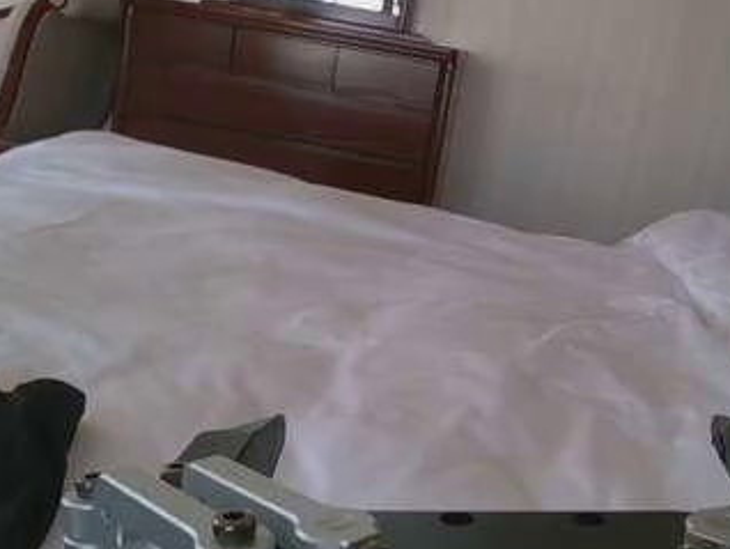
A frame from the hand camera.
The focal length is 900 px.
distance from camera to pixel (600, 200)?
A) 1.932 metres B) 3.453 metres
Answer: B
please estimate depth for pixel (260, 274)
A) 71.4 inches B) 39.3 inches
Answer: B
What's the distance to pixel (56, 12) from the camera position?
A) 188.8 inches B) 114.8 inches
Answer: B
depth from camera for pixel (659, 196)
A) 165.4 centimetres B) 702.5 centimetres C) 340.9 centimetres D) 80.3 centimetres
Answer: C
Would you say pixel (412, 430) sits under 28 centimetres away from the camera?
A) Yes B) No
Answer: B
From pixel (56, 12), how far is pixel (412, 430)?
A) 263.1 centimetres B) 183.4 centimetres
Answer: A
